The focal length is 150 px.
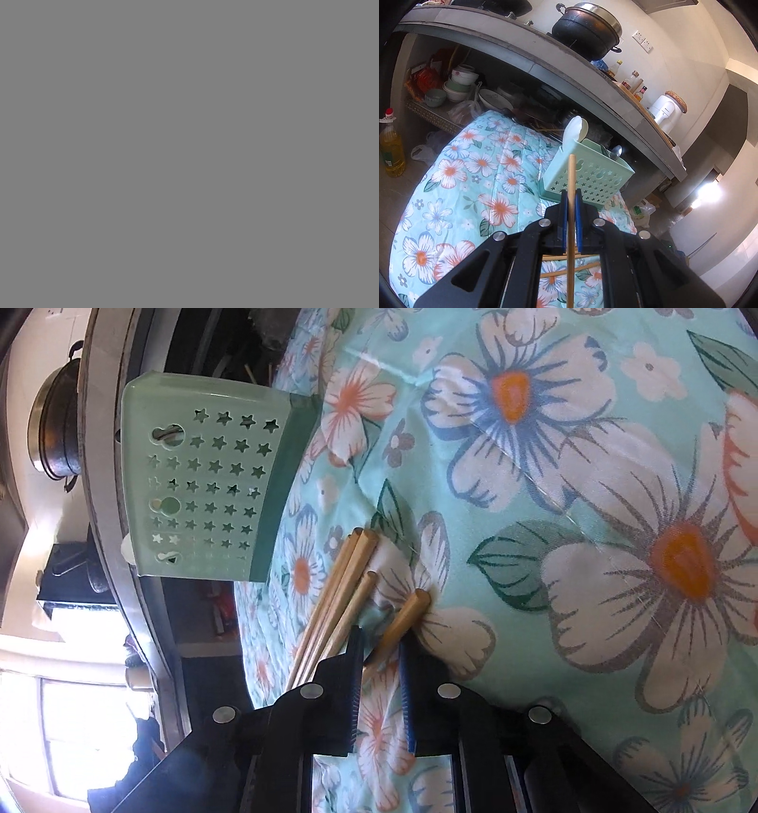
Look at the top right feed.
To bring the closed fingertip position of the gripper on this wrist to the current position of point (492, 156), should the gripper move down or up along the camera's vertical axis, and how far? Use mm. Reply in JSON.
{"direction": "up", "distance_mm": 41}

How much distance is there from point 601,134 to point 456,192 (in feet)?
2.24

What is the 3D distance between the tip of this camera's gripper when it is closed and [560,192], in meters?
0.18

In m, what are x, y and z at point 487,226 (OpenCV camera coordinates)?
(-0.116, 0.096, 0.169)

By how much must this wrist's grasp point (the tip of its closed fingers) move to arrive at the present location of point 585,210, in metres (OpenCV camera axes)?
(0.012, -0.001, -0.039)

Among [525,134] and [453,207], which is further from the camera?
[525,134]

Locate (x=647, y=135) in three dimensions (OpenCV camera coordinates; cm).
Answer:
(28.6, -8.9, 46.9)

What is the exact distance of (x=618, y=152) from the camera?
1.060 feet

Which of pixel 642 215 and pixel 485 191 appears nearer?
pixel 485 191

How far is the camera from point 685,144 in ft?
4.18

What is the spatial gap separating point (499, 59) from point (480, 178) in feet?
1.10

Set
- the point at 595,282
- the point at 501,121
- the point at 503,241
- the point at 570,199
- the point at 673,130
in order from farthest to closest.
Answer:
the point at 673,130, the point at 501,121, the point at 595,282, the point at 570,199, the point at 503,241

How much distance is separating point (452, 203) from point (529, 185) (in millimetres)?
165

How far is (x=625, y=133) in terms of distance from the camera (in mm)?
507

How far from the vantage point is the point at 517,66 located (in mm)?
335

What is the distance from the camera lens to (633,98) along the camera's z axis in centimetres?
41.4

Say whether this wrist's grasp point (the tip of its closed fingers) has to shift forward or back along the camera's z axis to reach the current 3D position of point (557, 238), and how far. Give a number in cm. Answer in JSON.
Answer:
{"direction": "back", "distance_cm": 6.0}

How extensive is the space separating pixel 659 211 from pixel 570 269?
3.21 m

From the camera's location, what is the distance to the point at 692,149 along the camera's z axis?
333.0 centimetres

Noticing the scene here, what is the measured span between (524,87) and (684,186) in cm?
484.0

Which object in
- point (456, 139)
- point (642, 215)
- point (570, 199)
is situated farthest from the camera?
point (642, 215)

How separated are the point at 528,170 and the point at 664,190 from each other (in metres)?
4.78

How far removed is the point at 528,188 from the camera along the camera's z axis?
28.1 cm

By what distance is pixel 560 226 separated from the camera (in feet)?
0.26

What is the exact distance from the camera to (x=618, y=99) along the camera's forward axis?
1.258 feet

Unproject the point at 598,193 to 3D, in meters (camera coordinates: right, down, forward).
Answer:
(0.069, 0.079, 0.332)
